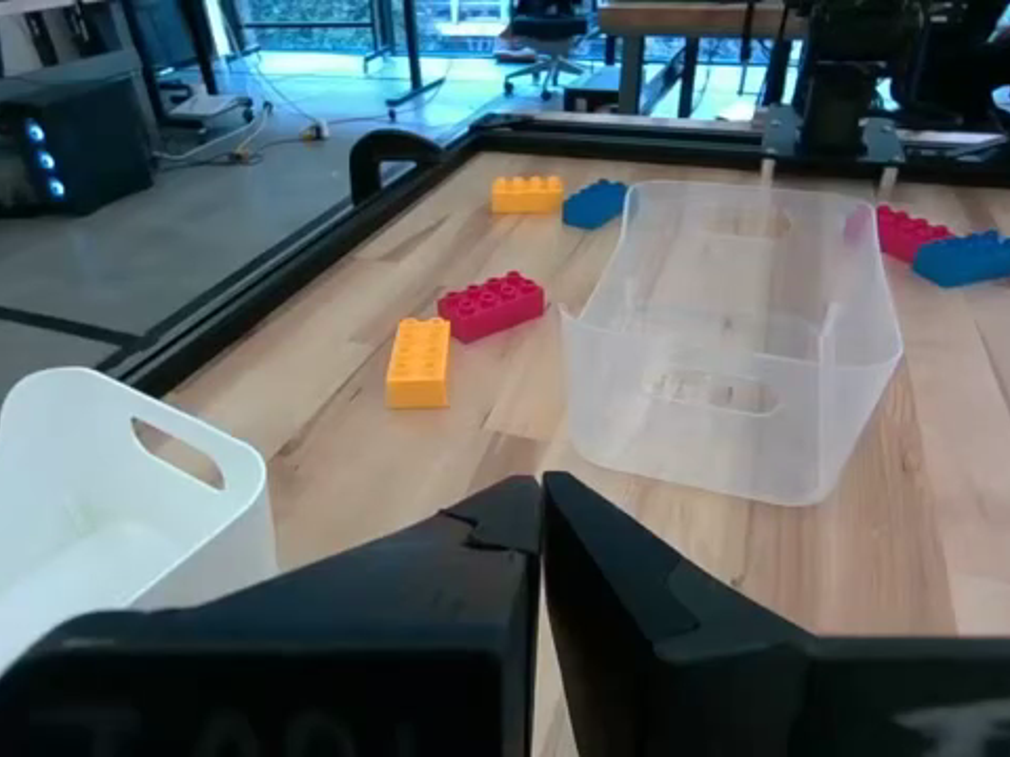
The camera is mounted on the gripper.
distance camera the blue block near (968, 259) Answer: 46.5cm
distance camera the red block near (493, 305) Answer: 43.9cm
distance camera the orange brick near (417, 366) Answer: 38.0cm
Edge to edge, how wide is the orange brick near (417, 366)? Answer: 3.2cm
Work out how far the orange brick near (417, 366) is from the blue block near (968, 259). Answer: 39.0cm
